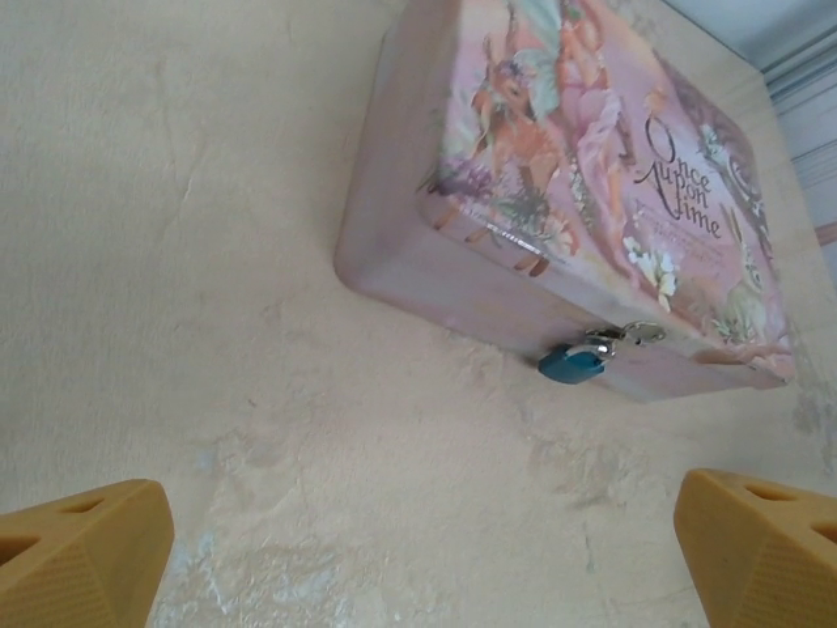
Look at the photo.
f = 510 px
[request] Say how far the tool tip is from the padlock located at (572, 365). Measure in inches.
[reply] 6.8
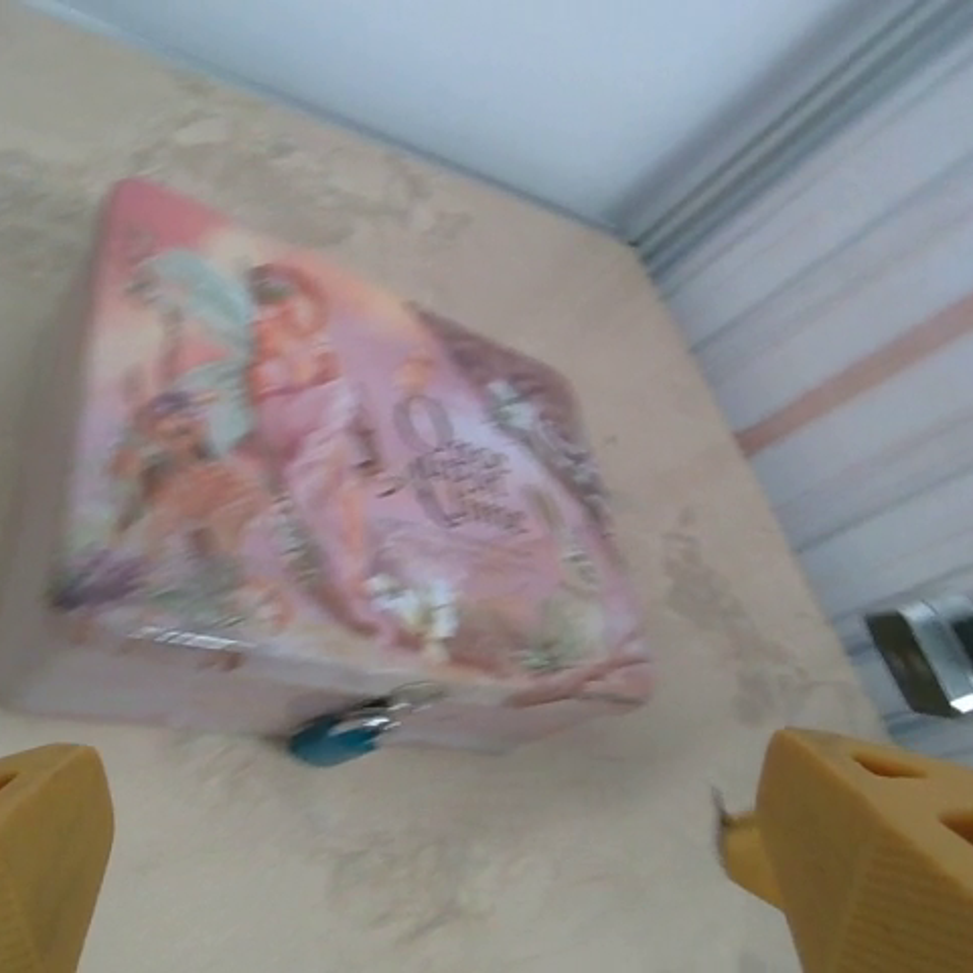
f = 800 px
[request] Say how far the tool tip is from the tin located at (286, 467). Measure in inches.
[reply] 7.3
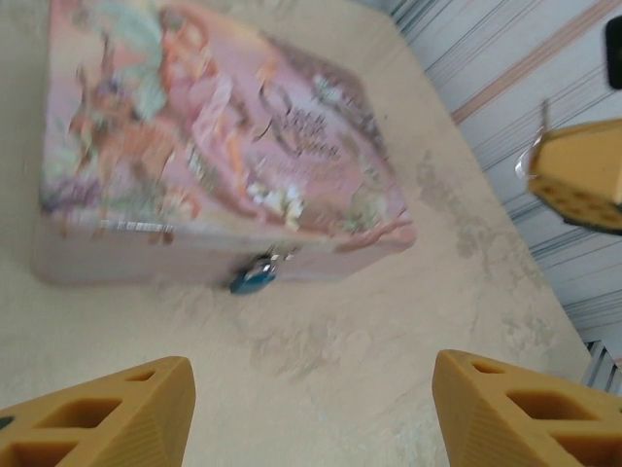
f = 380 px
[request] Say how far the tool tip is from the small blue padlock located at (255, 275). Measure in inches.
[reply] 6.1
